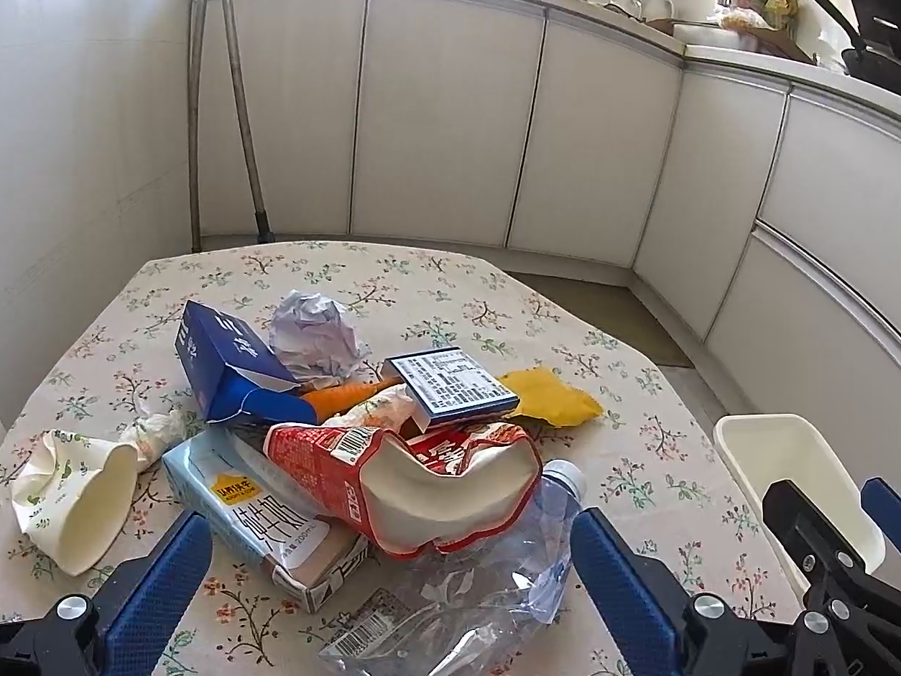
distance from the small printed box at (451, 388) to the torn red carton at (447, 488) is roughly 3.7 in
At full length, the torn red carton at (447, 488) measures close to 4.0 in.
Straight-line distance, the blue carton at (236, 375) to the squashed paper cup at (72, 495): 4.6 in.
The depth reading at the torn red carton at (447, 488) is 6.8 in.
